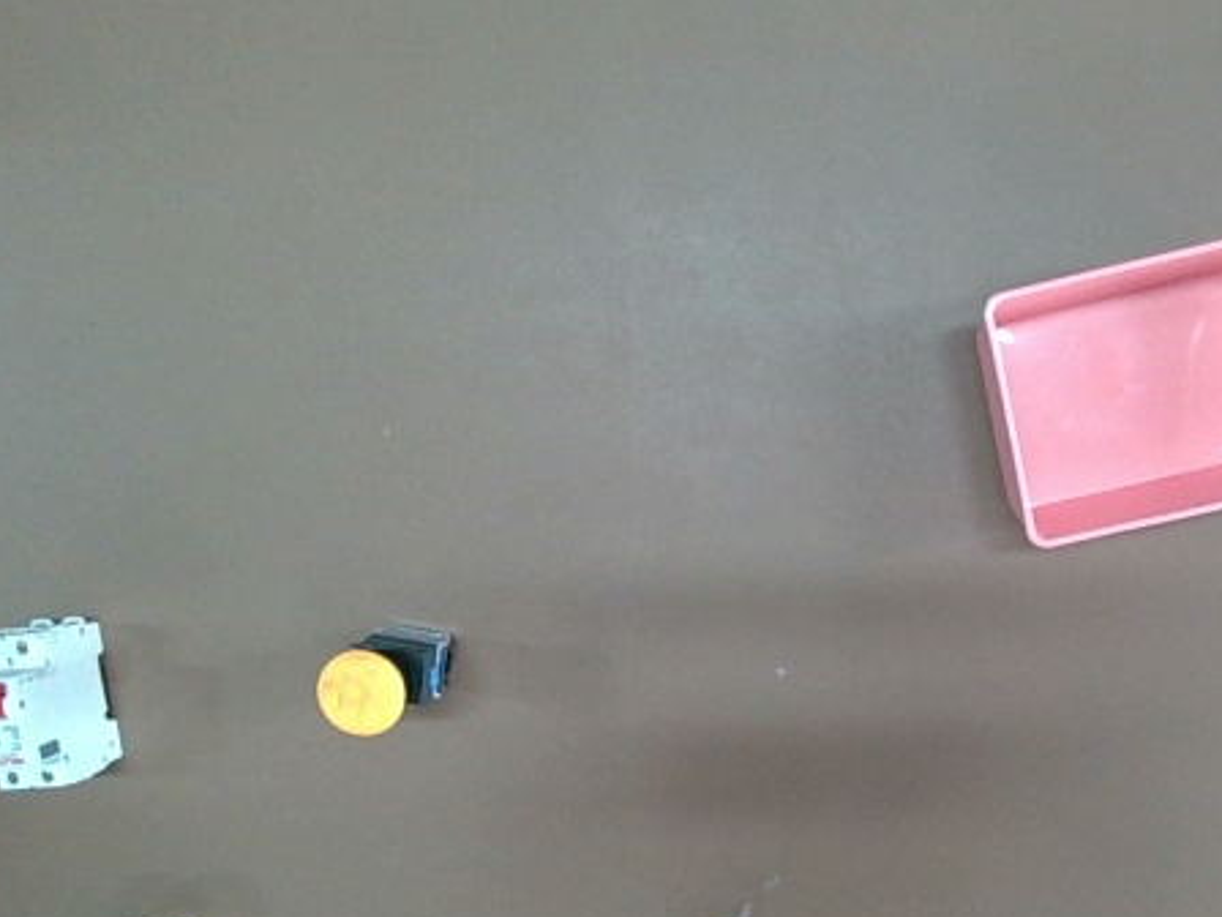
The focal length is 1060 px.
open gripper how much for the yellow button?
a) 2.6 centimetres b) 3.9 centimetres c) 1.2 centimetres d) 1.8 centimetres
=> b
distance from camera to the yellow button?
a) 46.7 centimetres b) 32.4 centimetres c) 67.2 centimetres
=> a
